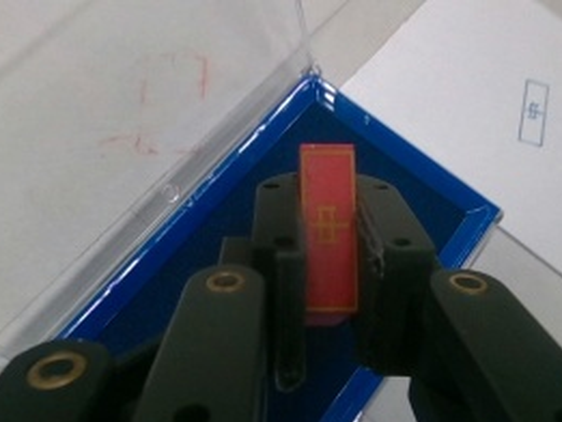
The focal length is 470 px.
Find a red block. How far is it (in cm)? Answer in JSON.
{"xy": [328, 160], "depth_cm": 10.6}
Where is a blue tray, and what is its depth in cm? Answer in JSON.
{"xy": [313, 414], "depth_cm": 13.5}
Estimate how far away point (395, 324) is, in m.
0.088
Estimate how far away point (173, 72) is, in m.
0.180
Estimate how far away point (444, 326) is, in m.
0.073
